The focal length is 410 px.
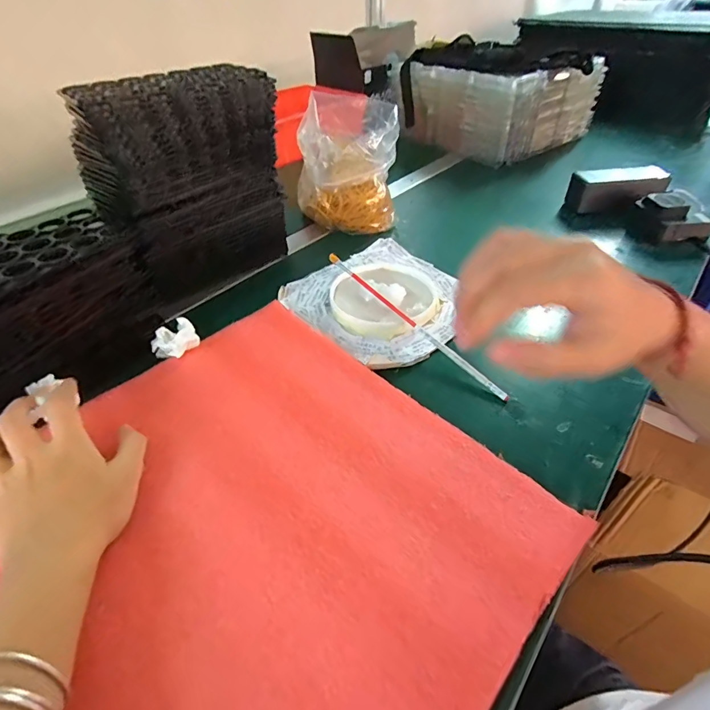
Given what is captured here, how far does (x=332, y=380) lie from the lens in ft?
1.238

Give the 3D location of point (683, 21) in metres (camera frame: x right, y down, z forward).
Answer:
(0.712, -0.723, 0.885)

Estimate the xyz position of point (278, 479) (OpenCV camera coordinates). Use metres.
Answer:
(-0.058, 0.094, 0.309)

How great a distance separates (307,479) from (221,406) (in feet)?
0.343

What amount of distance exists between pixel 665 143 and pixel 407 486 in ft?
3.144

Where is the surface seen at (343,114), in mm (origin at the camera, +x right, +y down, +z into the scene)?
(-17, -341, 578)

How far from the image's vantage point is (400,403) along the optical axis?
1.169ft

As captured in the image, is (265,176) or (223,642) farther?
(265,176)

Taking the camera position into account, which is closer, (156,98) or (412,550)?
(412,550)

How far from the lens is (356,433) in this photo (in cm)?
33.7

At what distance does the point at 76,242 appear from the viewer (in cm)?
35.9

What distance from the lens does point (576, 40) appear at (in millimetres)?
957

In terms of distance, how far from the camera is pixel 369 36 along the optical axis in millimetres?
877

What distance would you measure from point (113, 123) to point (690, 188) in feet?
2.690

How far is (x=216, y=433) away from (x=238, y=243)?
272 mm

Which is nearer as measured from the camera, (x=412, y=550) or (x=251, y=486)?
(x=412, y=550)

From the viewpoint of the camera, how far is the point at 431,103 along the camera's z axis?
0.818 meters

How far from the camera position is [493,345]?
0.728 feet

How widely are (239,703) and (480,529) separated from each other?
0.562 feet

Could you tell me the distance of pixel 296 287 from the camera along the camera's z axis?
0.500 metres

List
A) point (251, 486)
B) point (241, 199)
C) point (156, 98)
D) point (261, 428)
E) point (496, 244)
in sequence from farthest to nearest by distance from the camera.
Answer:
point (241, 199) → point (156, 98) → point (261, 428) → point (251, 486) → point (496, 244)

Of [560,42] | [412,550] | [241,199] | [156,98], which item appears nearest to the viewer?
[412,550]

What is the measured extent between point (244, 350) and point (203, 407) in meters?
0.076
